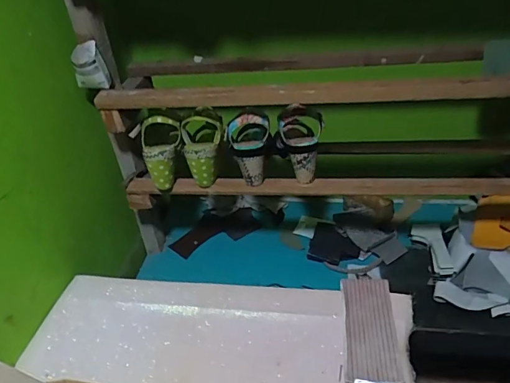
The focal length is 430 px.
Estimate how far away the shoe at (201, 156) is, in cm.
82.9
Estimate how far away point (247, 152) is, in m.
0.78
